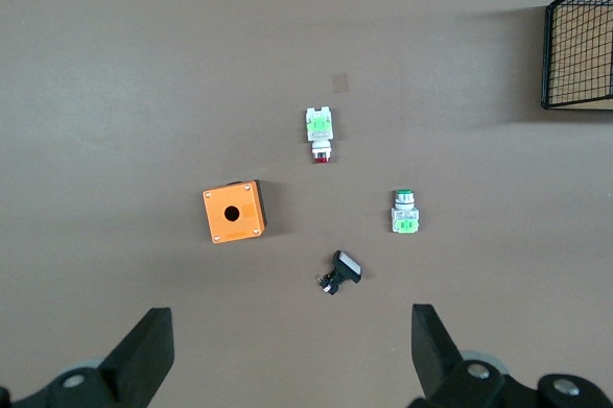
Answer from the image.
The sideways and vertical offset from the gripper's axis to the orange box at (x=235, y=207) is 11.3 centimeters left and 3.9 centimeters down.
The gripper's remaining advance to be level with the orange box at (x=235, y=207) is 41.4 centimeters.
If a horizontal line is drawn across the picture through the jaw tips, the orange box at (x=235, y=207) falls above it.
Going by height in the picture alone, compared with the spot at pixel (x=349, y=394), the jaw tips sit higher.
